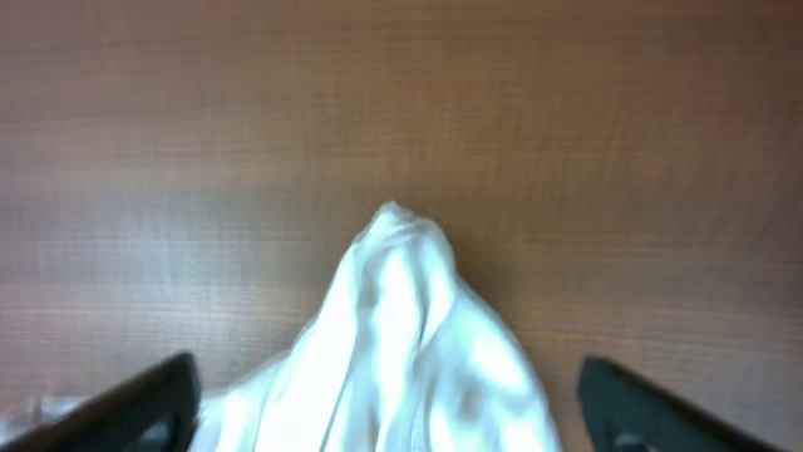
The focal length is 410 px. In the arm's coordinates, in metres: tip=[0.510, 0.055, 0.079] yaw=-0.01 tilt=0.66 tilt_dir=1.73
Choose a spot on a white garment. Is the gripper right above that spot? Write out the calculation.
White garment: pixel (403, 376)
Spot straight below the gripper: (416, 354)
Error right in the picture: about -0.005 m
Error up in the picture: about -0.008 m
Picture right, in the arm's axes = (cos(yaw), sin(yaw)) = (cos(-0.01), sin(-0.01)) = (1.000, -0.010)
Picture up, in the arm's axes = (-sin(yaw), cos(yaw)) = (0.010, 1.000)
Move = error right * picture right + error up * picture up = -0.005 * (1.000, -0.010) + (-0.008) * (0.010, 1.000) = (-0.005, -0.008) m
Goal = tip + move = (0.510, 0.055) + (-0.005, -0.008) = (0.505, 0.047) m
Distance to move = sqrt((-0.005)^2 + (-0.008)^2) = 0.009 m
Lined up (within 0.02 m)? 0.009 < 0.02, so yes
